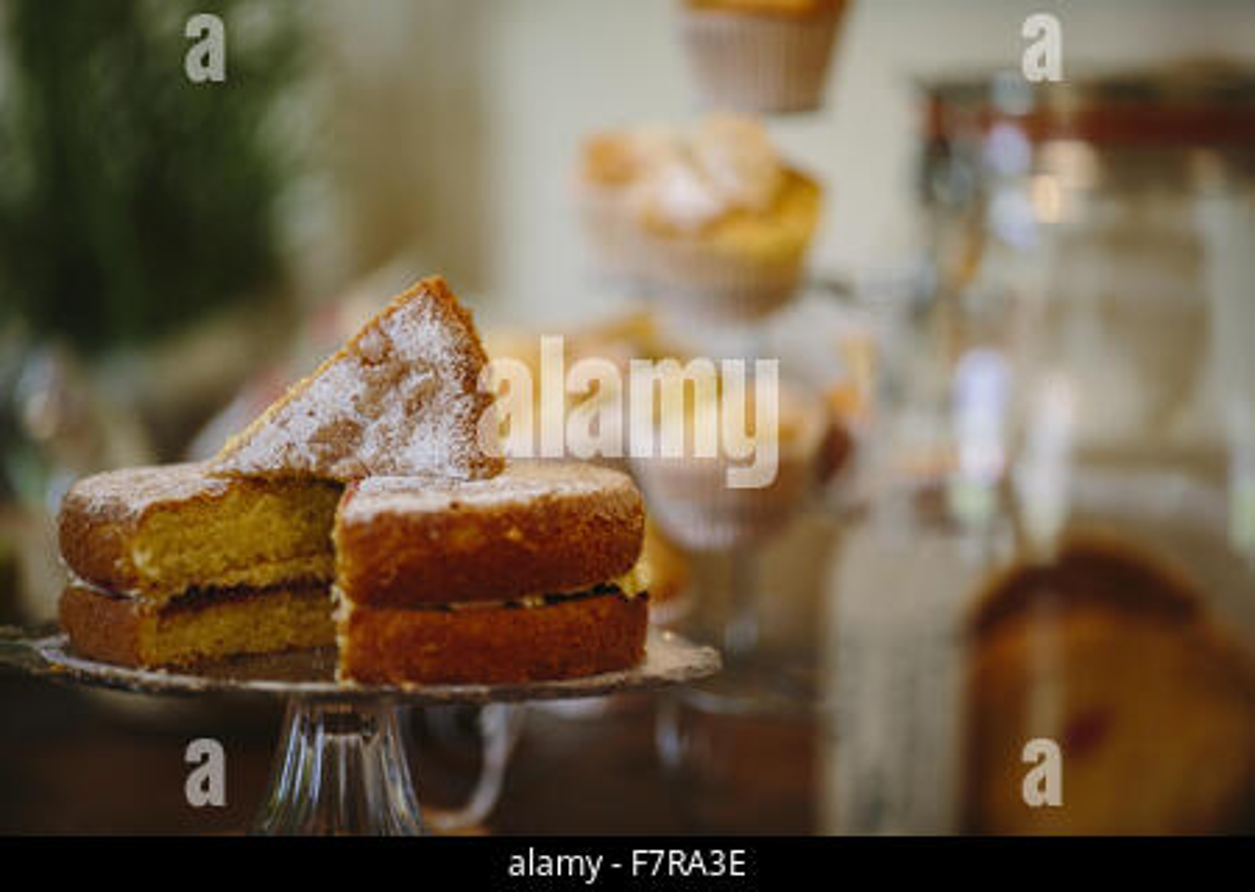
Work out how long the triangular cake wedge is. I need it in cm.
9.8cm

